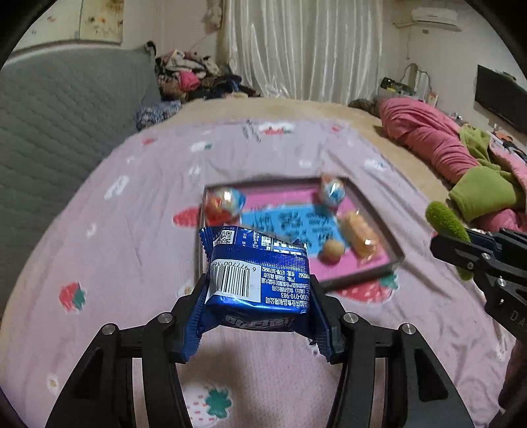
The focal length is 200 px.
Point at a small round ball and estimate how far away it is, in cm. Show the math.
Pixel: (333, 252)
Edges: (321, 248), (342, 256)
Span in the image = sqrt((342 - 321)^2 + (256 - 248)^2) = 22 px
Actual span: about 3.2 cm
Distance from the camera = focal length * actual span / span in the image = 200 * 3.2 / 22 = 29.1 cm
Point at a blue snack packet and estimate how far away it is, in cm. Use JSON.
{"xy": [260, 273], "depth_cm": 9.8}
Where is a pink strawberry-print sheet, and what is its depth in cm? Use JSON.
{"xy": [132, 250], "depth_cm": 28.5}
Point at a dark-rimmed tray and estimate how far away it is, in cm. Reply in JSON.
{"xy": [373, 213], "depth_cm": 33.9}
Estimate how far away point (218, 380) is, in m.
0.166
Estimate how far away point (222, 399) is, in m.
0.150
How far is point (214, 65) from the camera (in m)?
1.452
